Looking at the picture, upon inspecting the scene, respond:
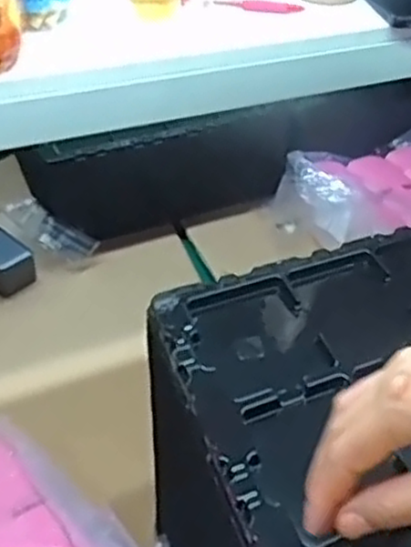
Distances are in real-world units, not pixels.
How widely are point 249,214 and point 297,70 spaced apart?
0.55 meters

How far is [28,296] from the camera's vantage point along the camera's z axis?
3.496 feet

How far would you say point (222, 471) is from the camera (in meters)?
0.46

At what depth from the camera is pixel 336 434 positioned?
1.220 ft

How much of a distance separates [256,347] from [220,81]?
0.749 feet

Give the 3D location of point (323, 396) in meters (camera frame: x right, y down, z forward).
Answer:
(0.081, 0.082, 0.505)

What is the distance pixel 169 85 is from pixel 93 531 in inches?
15.37

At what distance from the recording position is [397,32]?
24.22 inches

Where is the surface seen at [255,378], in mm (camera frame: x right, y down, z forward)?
(36, 70, 514)

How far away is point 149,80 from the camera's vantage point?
592 mm

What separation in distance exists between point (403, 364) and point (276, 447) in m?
0.17

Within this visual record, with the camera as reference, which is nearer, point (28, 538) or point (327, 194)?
point (28, 538)

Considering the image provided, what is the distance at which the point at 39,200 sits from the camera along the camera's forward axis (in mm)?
1163

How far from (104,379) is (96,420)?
46mm

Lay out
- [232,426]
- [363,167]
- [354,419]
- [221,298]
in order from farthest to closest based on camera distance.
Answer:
[363,167], [221,298], [232,426], [354,419]

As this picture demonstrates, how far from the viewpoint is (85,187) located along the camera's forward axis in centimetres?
121.6

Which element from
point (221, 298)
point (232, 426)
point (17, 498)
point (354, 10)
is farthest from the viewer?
point (17, 498)

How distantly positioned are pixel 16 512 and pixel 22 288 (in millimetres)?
400

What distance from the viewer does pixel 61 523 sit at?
706 millimetres

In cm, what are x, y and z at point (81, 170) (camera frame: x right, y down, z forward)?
(-20.0, -17.2, 120.6)

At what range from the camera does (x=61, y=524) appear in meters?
0.71

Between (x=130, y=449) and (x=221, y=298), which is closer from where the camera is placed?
(x=221, y=298)

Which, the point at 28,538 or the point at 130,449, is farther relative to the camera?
the point at 130,449
